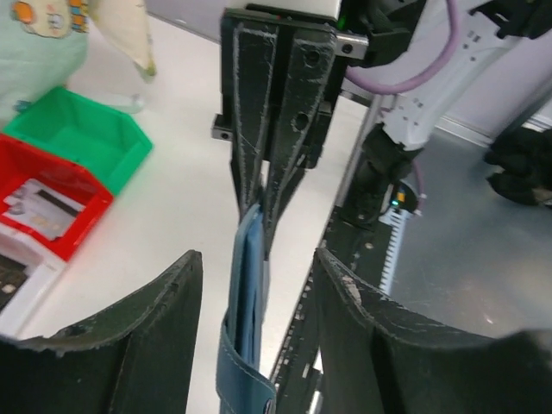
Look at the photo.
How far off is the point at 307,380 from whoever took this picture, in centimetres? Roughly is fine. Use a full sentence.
The range from the camera to the point at 307,380 is 51 centimetres.
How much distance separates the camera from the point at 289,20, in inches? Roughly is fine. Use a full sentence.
From the lens, the point at 289,20 is about 8 inches away.
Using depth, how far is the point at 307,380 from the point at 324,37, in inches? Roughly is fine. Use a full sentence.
A straight line from the point at 307,380 to the point at 324,37 would be 18 inches long.
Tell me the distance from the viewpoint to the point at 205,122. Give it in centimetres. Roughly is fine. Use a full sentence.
Along the camera's viewing axis, the point at 205,122 is 72 centimetres out.
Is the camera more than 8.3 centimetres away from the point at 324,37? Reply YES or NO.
YES
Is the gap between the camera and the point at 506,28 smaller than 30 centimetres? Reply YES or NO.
NO
